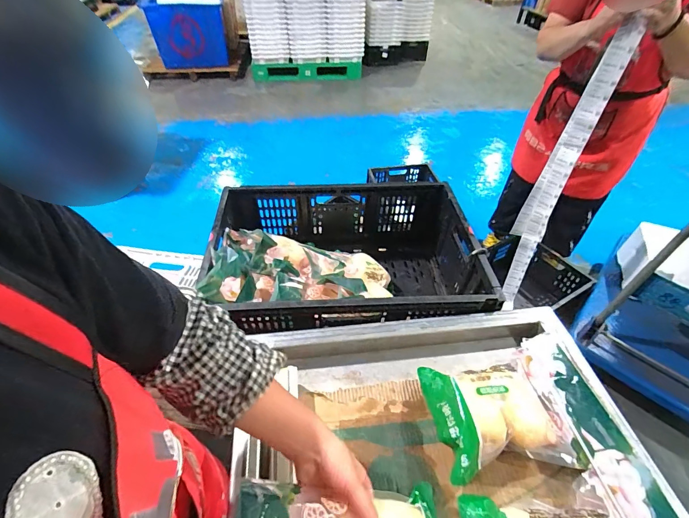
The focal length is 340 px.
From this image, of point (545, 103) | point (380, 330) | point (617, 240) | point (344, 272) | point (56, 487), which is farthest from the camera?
point (617, 240)

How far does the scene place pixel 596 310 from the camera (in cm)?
136.1

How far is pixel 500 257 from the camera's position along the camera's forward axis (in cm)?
178.6

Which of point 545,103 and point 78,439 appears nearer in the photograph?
point 78,439

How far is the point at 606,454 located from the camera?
477 millimetres

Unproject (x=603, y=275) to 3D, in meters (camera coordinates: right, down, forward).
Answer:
(1.216, 0.077, 1.605)

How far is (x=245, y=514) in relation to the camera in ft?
1.109

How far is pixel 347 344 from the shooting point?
2.071 ft

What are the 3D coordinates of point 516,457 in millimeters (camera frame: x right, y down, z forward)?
(265, 305, 527)

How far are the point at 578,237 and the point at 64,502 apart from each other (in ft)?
6.407

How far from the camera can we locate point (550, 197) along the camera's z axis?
1.253m

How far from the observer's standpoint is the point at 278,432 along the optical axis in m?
0.396

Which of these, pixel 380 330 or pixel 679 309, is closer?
pixel 380 330

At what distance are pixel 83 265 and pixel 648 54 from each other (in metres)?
1.456

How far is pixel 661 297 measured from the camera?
45.07 inches

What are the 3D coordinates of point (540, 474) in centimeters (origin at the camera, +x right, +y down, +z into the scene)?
(29.3, 32.2, 51.2)

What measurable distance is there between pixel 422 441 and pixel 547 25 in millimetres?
1405

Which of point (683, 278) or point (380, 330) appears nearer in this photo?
point (380, 330)

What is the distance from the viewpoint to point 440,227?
995mm

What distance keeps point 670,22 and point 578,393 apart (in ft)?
3.353

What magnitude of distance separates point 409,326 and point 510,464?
0.843 feet

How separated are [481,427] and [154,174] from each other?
8.561 ft

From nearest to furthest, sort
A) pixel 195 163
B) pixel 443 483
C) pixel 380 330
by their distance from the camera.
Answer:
pixel 443 483 → pixel 380 330 → pixel 195 163
